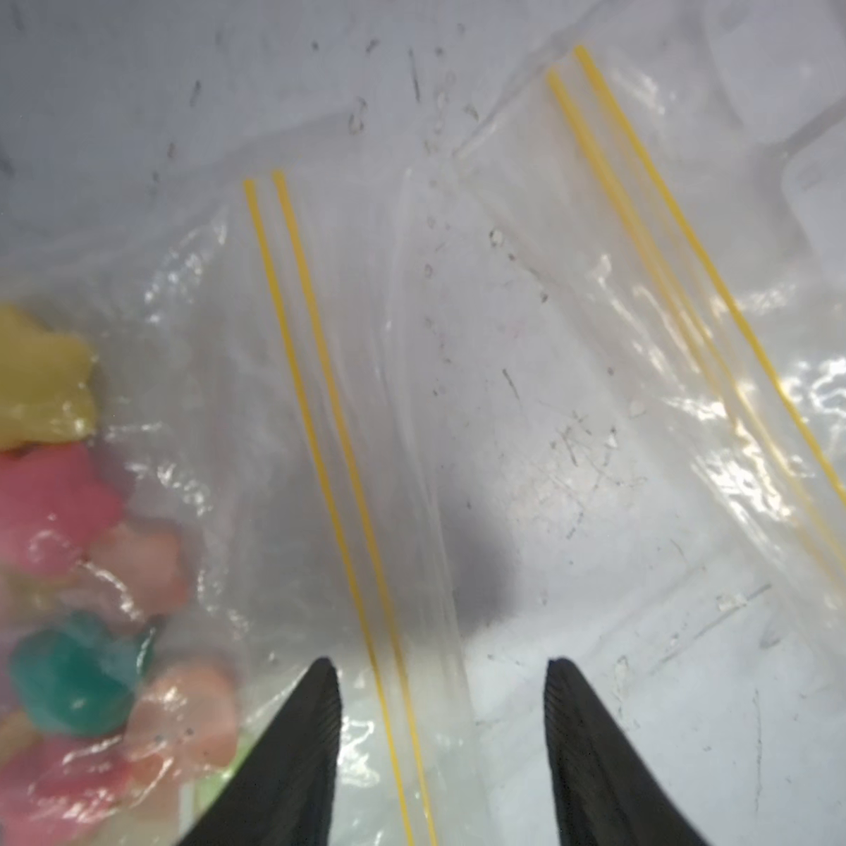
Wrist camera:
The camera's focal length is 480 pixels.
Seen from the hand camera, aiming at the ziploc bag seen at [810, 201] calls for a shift up.
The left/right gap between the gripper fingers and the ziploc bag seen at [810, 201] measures 7.0 centimetres right.
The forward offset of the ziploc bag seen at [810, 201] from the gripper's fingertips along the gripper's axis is 3.8 centimetres.
